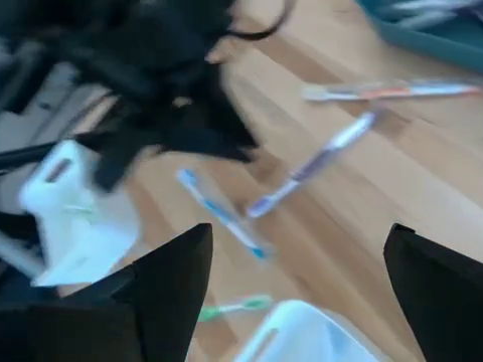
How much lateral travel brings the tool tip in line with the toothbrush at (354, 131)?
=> right by 8.3 centimeters
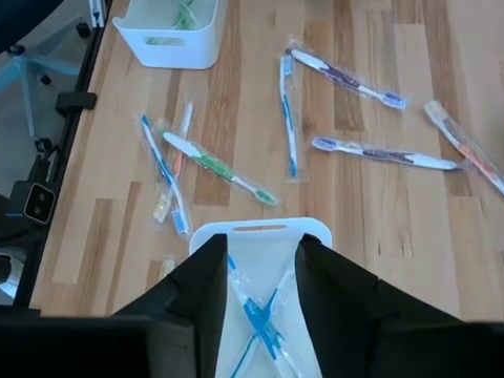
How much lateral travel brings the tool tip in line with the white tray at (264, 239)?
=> right by 2.7 centimeters
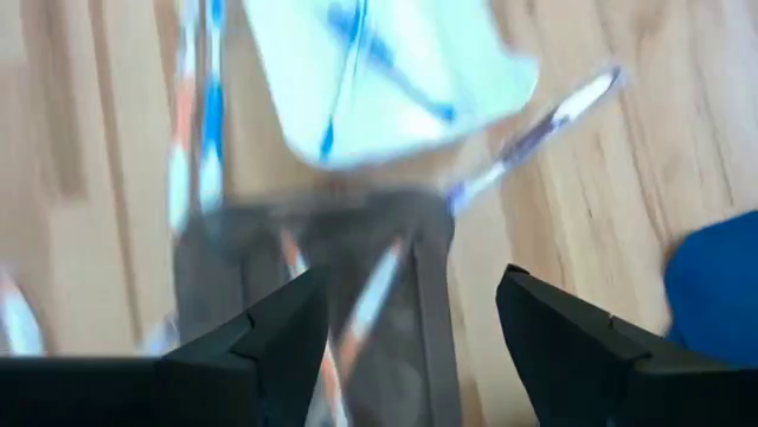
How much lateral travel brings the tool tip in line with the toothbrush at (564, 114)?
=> right by 12.9 centimeters
